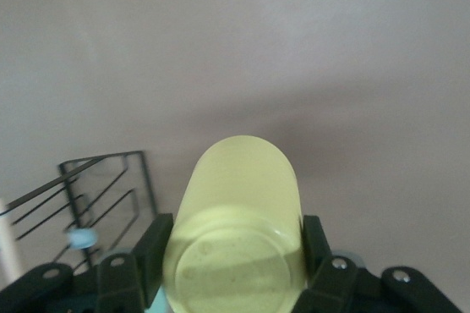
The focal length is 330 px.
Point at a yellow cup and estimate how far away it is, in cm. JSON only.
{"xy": [234, 260], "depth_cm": 12.5}
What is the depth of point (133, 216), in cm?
48.1
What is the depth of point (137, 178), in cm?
47.0
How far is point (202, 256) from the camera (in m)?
0.12
